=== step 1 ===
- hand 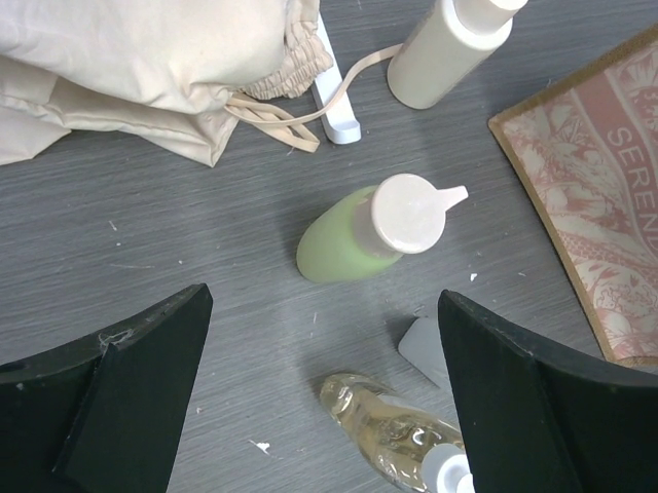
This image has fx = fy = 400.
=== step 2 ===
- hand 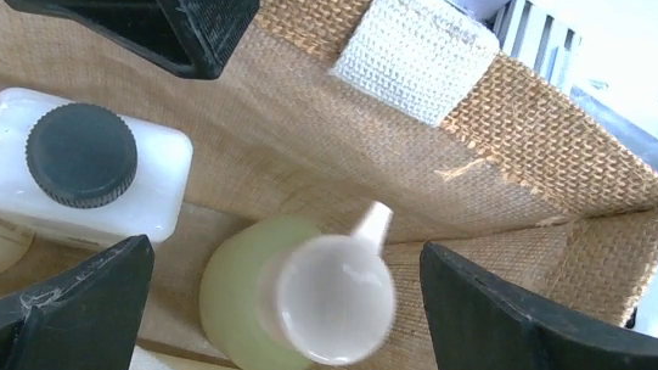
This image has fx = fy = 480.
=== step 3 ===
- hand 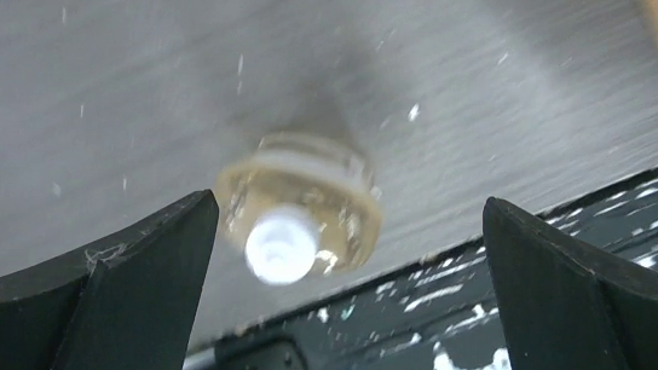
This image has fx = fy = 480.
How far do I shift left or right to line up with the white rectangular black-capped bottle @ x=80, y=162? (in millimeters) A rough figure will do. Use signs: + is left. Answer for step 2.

68

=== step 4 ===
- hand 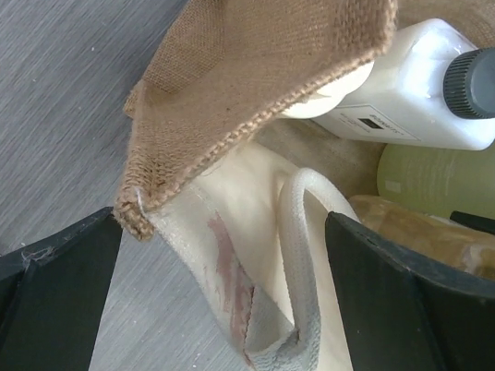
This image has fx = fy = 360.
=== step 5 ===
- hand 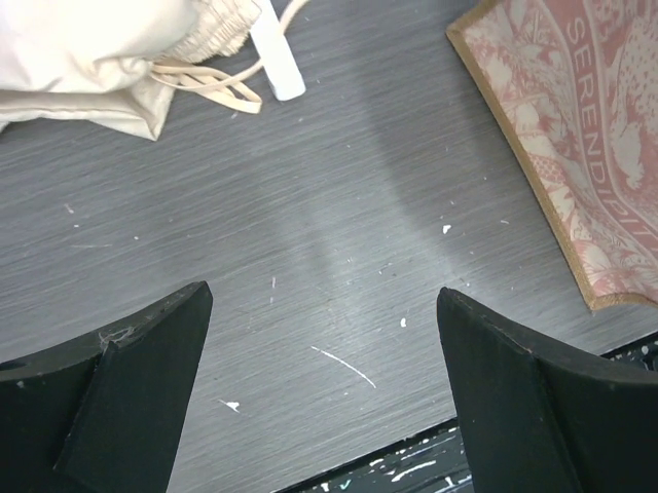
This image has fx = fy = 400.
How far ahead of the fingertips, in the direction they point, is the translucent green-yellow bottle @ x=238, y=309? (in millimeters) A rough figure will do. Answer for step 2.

25

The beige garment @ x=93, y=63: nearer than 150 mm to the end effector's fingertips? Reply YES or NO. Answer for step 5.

NO.

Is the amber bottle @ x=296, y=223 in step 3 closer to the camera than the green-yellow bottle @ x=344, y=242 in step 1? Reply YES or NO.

YES.

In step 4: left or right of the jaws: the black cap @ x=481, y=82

right

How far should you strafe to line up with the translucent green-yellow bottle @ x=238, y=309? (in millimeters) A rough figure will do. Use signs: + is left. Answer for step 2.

25

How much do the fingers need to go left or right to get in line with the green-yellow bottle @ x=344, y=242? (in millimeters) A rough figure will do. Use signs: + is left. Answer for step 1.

-13

